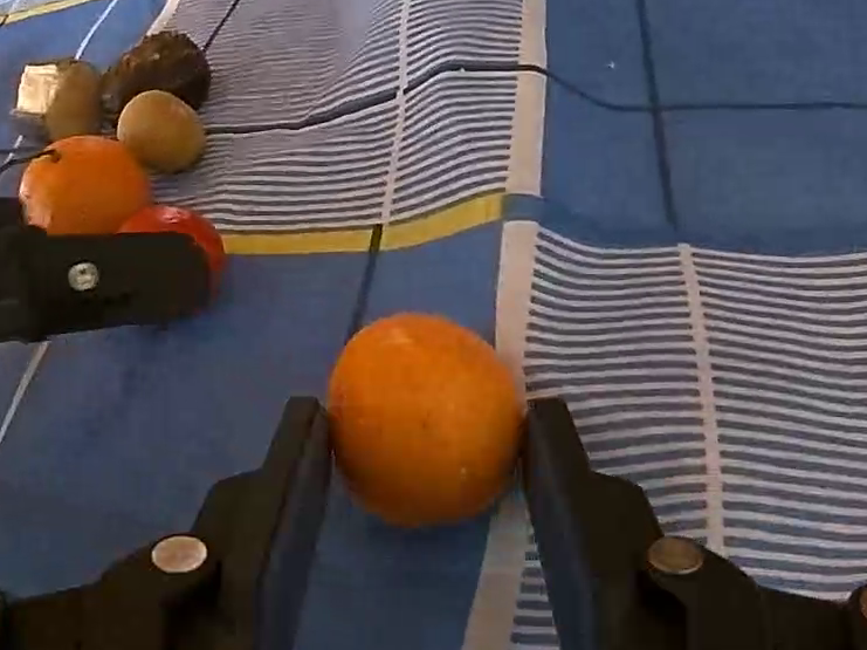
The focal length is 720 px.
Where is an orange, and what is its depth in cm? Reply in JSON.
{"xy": [424, 399], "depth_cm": 11.0}
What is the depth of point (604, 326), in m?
0.139
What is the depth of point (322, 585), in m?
0.122
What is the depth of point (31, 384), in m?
0.173
